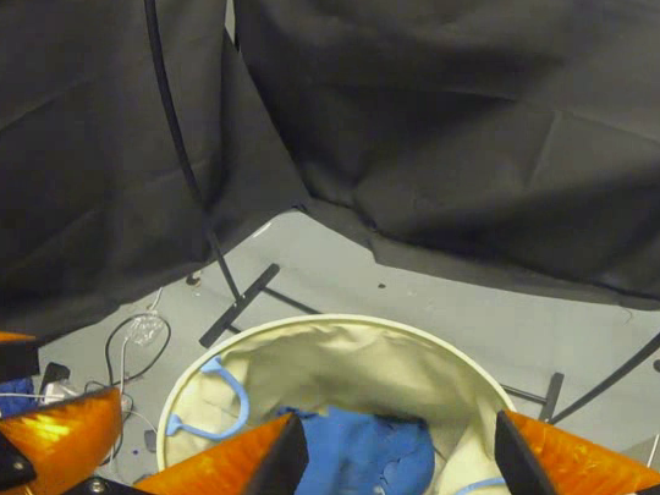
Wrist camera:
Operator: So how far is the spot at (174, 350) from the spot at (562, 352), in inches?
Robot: 40.0 inches
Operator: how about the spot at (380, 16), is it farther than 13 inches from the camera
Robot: yes
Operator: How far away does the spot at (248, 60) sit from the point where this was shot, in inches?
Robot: 36.4 inches
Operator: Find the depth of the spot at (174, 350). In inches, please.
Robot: 37.9 inches
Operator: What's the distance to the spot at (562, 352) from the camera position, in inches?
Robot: 32.7 inches
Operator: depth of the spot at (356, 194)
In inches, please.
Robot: 40.4 inches
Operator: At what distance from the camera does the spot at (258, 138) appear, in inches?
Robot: 39.1 inches
